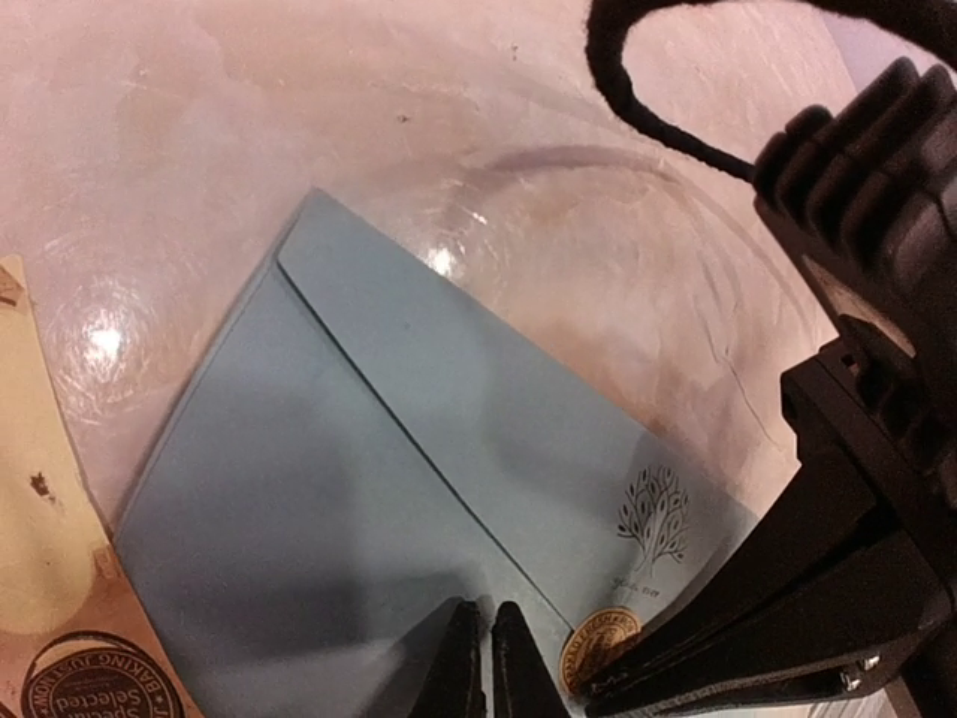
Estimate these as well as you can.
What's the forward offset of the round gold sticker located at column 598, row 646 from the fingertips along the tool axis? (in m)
0.010 m
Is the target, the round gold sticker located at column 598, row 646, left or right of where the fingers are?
right
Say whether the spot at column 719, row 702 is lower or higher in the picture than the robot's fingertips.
lower
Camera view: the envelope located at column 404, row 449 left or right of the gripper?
left
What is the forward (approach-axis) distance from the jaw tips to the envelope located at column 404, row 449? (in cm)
1.7 cm
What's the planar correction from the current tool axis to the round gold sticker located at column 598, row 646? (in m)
right 0.028 m, down 0.027 m
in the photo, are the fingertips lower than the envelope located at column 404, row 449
yes
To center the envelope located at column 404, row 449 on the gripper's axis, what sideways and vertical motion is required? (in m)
left 0.015 m, up 0.030 m
